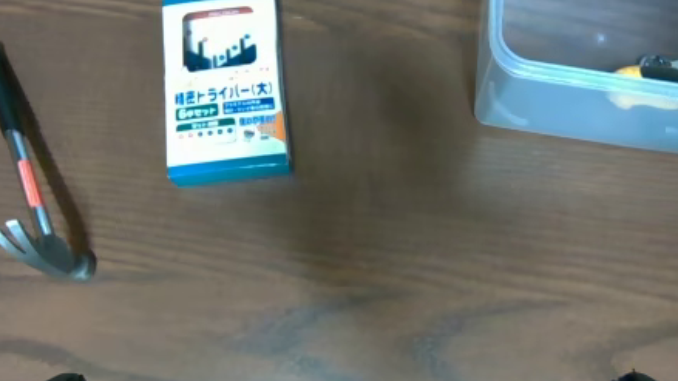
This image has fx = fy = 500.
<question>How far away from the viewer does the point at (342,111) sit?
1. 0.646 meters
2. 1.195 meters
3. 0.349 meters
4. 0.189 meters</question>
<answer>3</answer>
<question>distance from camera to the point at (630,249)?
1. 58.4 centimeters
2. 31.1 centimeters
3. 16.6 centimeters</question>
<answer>2</answer>
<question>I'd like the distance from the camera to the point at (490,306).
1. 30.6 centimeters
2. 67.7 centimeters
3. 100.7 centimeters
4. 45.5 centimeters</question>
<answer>1</answer>
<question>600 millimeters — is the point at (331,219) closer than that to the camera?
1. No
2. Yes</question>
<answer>2</answer>
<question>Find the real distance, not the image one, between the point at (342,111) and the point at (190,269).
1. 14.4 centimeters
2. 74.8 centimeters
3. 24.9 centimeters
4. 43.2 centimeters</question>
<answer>1</answer>
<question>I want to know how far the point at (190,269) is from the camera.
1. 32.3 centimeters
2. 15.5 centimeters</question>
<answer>1</answer>
